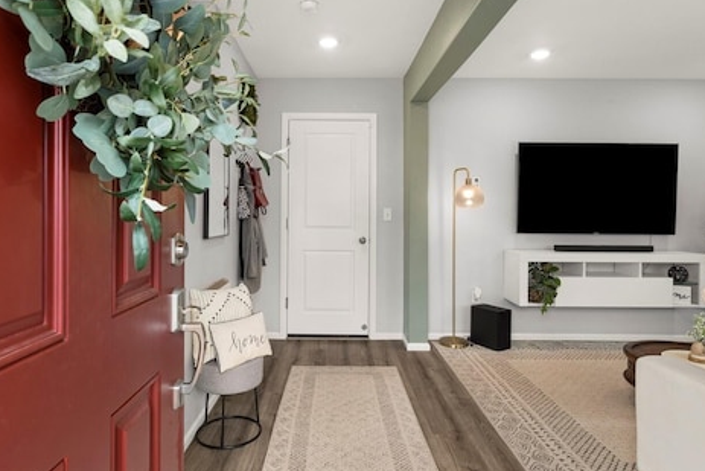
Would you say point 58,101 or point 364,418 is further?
point 364,418

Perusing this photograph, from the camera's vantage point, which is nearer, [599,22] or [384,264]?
[599,22]

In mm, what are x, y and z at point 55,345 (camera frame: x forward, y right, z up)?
(600, -401, -147)

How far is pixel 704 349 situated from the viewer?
2477 millimetres

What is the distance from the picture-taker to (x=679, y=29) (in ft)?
10.4

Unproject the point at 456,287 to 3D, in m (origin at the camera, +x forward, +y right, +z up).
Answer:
(4.26, 0.96, -0.48)

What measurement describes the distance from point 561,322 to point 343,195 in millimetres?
2370

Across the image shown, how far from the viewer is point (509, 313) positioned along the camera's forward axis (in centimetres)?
394

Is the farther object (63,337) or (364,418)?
(364,418)

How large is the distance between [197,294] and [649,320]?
422 centimetres

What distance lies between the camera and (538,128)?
4.28 meters

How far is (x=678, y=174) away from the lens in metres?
4.30

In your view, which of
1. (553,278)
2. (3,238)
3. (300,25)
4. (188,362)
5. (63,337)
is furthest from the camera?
(553,278)

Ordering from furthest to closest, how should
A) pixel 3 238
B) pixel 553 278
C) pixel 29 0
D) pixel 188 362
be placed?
pixel 553 278
pixel 188 362
pixel 3 238
pixel 29 0

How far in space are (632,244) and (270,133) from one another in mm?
3532

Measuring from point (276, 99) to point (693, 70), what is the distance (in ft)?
12.1

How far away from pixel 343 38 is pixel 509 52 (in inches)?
53.4

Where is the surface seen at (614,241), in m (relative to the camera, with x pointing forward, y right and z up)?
(4.33, 2.44, -0.05)

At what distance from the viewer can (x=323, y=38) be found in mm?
3160

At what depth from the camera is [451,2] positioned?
2.46m

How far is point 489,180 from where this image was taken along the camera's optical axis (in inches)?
168

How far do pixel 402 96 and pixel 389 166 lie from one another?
65 cm

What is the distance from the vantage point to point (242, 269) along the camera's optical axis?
3.39 metres
